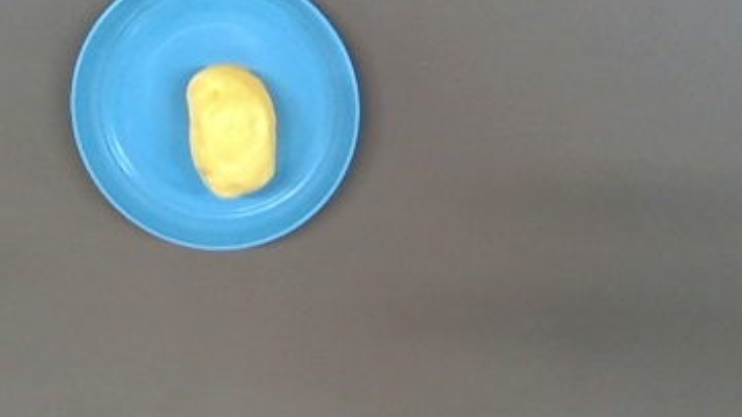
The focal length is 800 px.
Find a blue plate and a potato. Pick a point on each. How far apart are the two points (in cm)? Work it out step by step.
Blue plate: at (122, 50), depth: about 55.2 cm
Potato: at (231, 132), depth: about 52.6 cm
Offset in the image plane: about 9.8 cm
Depth offset = 55.2 - 52.6 = 2.6 cm
Total distance = sqrt(offset in the image plane^2 + depth offset^2) = sqrt(9.8^2 + 2.6^2) = 10.1 cm
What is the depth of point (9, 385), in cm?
63.8
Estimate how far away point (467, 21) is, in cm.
55.2
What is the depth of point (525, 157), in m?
0.58
